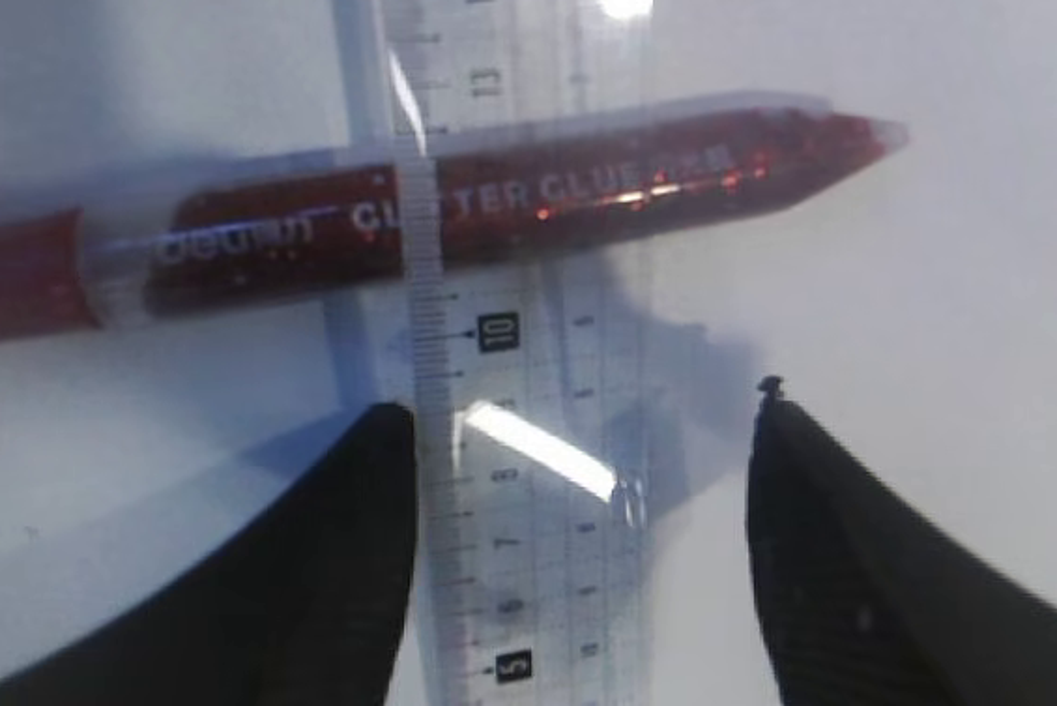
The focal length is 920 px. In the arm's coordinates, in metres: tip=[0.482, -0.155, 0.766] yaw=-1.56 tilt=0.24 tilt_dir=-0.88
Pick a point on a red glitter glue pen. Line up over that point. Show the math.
Red glitter glue pen: pixel (532, 191)
Going straight down, the gripper lands at: (582, 463)
Offset right in the picture ≈ -0.008 m
Offset up in the picture ≈ 0.037 m
Picture right, in the arm's axes = (cos(yaw), sin(yaw)) = (cos(-1.56), sin(-1.56)) = (0.011, -1.000)
Picture up, in the arm's axes = (-sin(yaw), cos(yaw)) = (1.000, 0.011)
Move = offset right × picture right + offset up × picture up = -0.008 × (0.011, -1.000) + 0.037 × (1.000, 0.011) = (0.037, 0.008) m
Target = tip + move = (0.482, -0.155) + (0.037, 0.008) = (0.519, -0.147) m
Length of the move = √(0.037² + 0.008²) = 0.038 m
Lined up before moving (within 0.02 m)? 0.038 ≥ 0.02, so no
